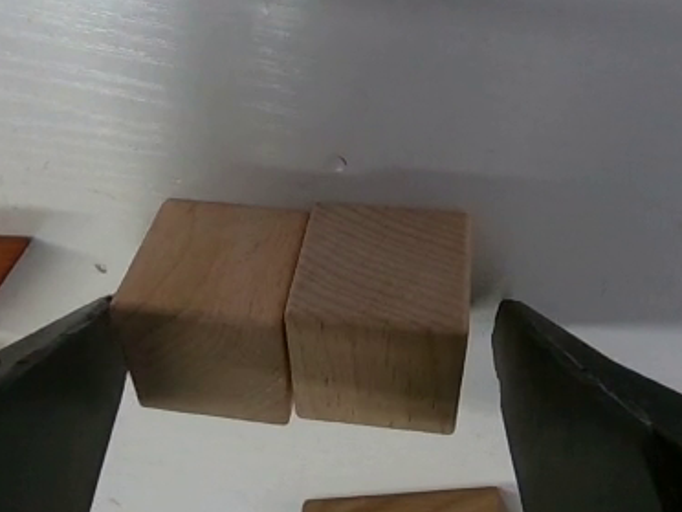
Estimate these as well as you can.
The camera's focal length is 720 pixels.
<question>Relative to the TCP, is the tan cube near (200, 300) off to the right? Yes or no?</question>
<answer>No.</answer>
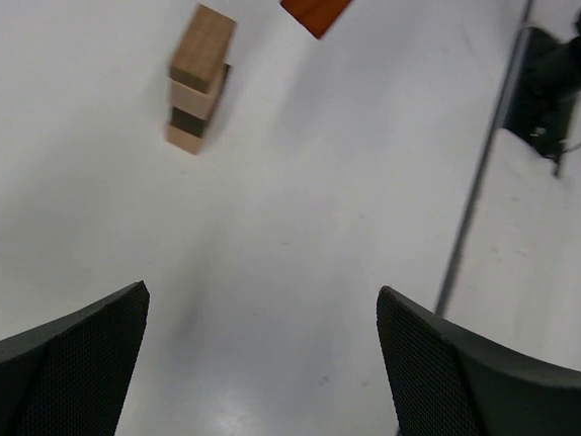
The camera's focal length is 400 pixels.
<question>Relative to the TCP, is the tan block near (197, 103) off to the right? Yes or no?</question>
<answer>No.</answer>
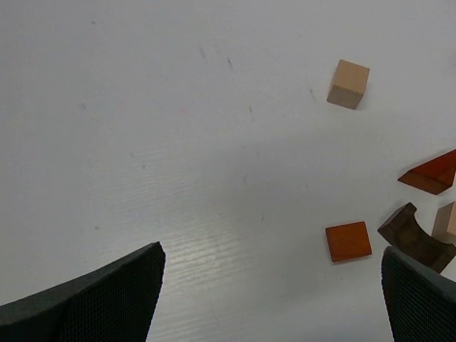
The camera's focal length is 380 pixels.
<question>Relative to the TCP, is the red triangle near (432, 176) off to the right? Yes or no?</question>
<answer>Yes.</answer>
